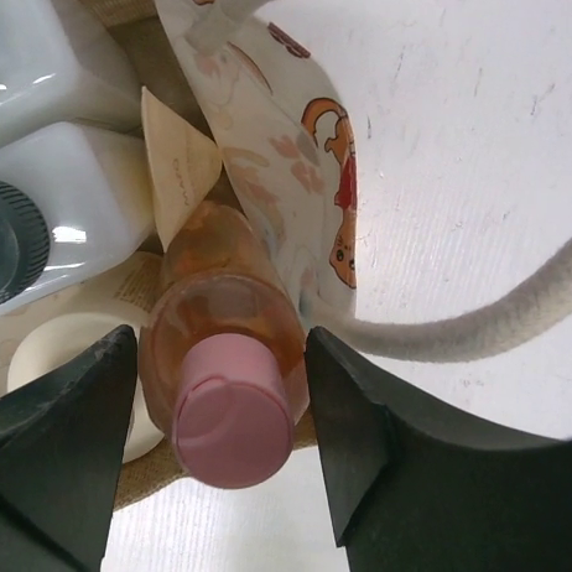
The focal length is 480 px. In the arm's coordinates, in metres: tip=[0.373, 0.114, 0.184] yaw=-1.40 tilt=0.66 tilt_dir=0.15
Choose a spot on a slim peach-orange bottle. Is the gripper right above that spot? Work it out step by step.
Slim peach-orange bottle: at (222, 373)
Going straight down, the gripper lands at: (221, 335)
Error right in the image ~ 0.000 m
Error up in the image ~ 0.002 m
Image right, in the arm's axes = (cos(yaw), sin(yaw)) = (cos(-1.40), sin(-1.40)) = (0.170, -0.985)
Image up, in the arm's axes = (-sin(yaw), cos(yaw)) = (0.985, 0.170)
Move = error right * image right + error up * image up = 0.000 * (0.170, -0.985) + 0.002 * (0.985, 0.170) = (0.002, 0.000) m
Goal = tip + move = (0.373, 0.114) + (0.002, 0.000) = (0.375, 0.114) m
Length of the move = sqrt(0.002**2 + 0.000**2) = 0.002 m
Lined up (within 0.02 m)? 0.002 < 0.02, so yes
